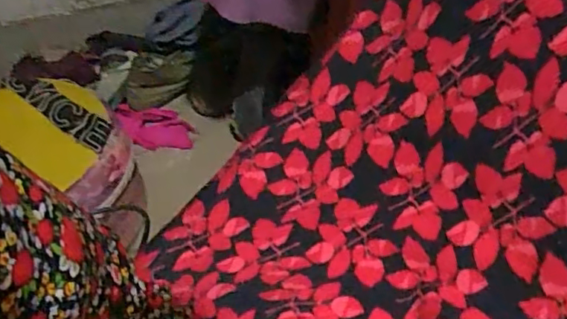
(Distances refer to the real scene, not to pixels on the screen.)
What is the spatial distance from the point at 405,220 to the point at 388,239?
1.7 centimetres

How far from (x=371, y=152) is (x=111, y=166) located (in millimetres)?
523

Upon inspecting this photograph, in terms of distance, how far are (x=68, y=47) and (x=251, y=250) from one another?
2.514 ft

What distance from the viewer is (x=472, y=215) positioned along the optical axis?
0.331 metres

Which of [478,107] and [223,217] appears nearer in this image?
[478,107]

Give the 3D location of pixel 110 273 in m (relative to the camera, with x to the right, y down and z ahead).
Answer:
(-0.091, 0.060, 0.302)

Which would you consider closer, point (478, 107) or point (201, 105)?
point (478, 107)

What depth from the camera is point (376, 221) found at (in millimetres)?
372

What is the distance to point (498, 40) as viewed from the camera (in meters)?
0.318

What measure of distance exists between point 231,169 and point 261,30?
0.585 metres

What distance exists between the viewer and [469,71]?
333 millimetres

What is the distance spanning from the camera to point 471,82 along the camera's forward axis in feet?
1.090

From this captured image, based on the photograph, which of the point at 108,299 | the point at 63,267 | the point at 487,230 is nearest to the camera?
the point at 63,267

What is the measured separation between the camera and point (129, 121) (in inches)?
39.75

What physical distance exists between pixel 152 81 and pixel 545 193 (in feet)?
2.722

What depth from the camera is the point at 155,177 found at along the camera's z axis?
99.5 centimetres

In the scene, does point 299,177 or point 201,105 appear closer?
point 299,177

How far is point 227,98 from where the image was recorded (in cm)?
101.8

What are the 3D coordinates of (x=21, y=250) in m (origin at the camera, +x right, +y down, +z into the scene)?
(-0.105, 0.037, 0.231)

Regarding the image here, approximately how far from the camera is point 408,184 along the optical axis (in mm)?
366

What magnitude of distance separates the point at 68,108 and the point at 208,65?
0.268 meters

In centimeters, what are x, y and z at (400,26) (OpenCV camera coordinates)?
(7.9, -9.0, 38.7)

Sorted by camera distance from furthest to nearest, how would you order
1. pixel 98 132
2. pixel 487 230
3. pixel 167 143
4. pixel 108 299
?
pixel 167 143
pixel 98 132
pixel 487 230
pixel 108 299
